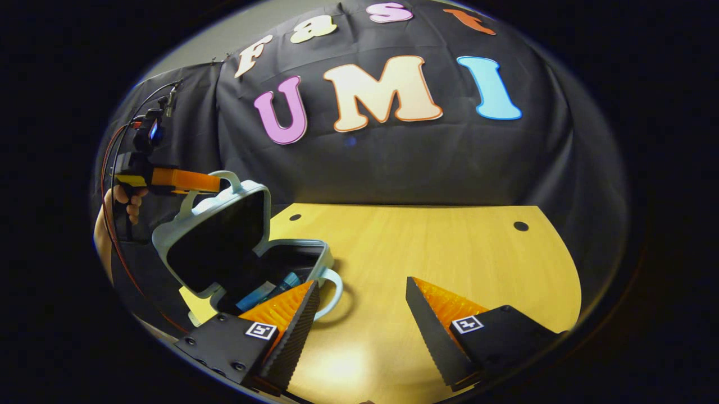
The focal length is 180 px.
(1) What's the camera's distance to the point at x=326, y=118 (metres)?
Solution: 0.586
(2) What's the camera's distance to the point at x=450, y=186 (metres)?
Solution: 0.597
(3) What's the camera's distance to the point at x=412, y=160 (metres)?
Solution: 0.595
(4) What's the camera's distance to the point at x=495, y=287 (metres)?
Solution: 0.282
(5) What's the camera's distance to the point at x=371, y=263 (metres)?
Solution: 0.444
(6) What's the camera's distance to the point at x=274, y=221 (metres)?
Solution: 0.726
